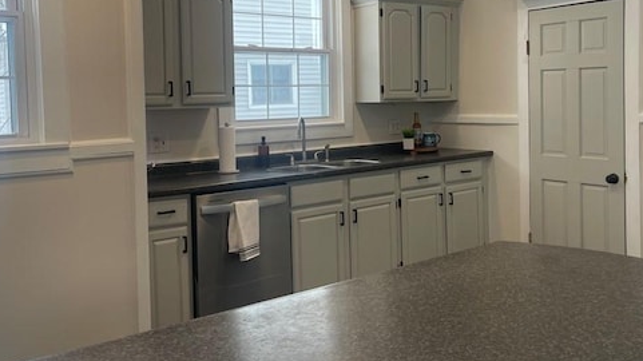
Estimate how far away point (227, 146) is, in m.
3.738
